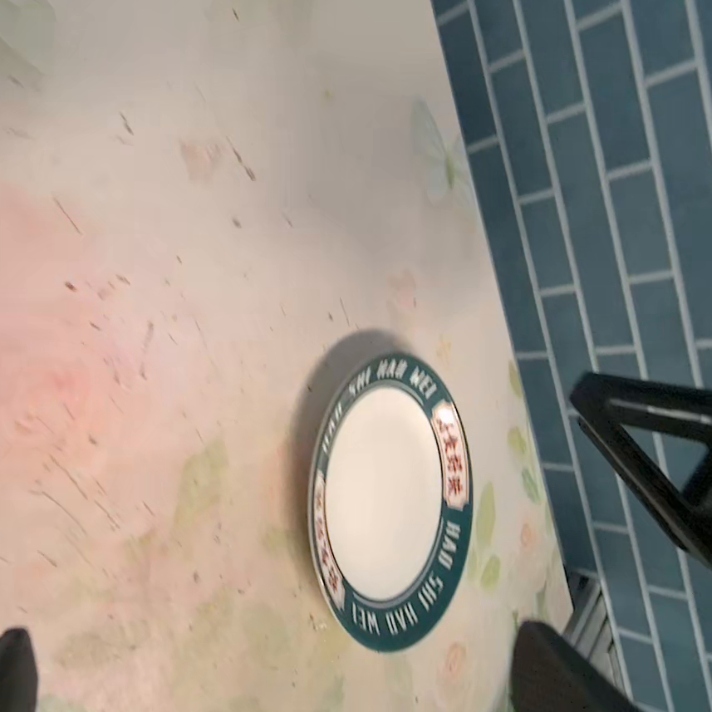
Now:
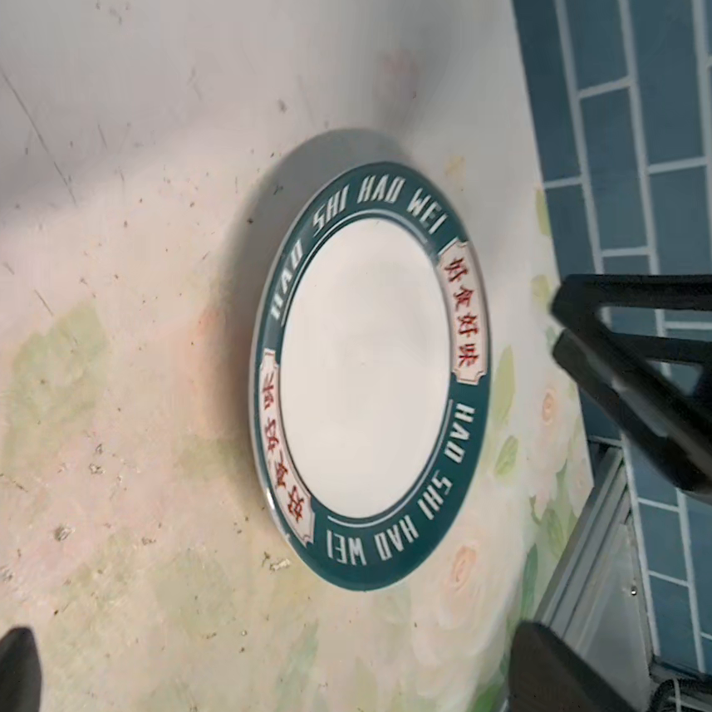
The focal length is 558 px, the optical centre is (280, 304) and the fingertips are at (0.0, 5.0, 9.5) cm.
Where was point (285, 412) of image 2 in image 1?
[328, 514]
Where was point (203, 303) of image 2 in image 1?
[280, 440]
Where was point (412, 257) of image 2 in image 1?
[413, 414]
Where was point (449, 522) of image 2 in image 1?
[441, 614]
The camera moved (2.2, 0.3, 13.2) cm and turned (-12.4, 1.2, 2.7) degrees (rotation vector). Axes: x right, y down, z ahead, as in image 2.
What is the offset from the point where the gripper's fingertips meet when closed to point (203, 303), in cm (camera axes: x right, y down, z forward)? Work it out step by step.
Same point in image 1: (280, 440)
Lens distortion: small
Without the rotation = (280, 440) rotated by (12.4, -1.2, -2.7) degrees = (272, 317)
Parallax in x = 272 - 203 = 69 px
Pixels from centre = 272 - 280 = -8 px
Depth = (focal length * move right - pixels from centre * move ahead) / parallax = (558 * 2.2 - (-8) * 13.2) / 69 = (1227.6 - (-105.6)) / 69 = 1333.2 / 69 = 19.3 cm
Right of the camera = (x - centre x) * depth / focal length = (203 - 280) * 19.3 / 558 = -2.7 cm
Down from the camera = (y - centre y) * depth / focal length = (303 - 304) * 19.3 / 558 = 0.0 cm
Offset = (right, down, depth) - fingertips = (-2.7, 0.0, 19.3) - (0.0, 5.0, 9.5) = (-2.7, -5.0, 9.8) cm
Between the fingers? no
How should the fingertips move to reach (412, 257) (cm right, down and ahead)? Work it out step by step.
Same point in image 1: (413, 414)
Lens distortion: small, but non-square pixels can throw off triangulation
Estimated depth: about 28.4 cm
Right of the camera = (x - centre x) * depth / focal length = (412 - 280) * 28.4 / 558 = 6.7 cm
Down from the camera = (y - centre y) * depth / focal length = (257 - 304) * 28.4 / 558 = -2.4 cm
Offset = (right, down, depth) - fingertips = (6.7, -2.4, 28.4) - (0.0, 5.0, 9.5) = (6.7, -7.4, 18.9) cm
Between the fingers? no
